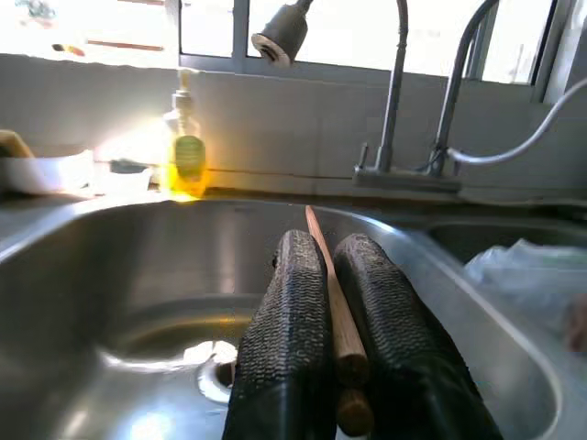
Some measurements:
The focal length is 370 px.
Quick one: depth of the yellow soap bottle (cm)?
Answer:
around 54.1cm
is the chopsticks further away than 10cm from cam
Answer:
no
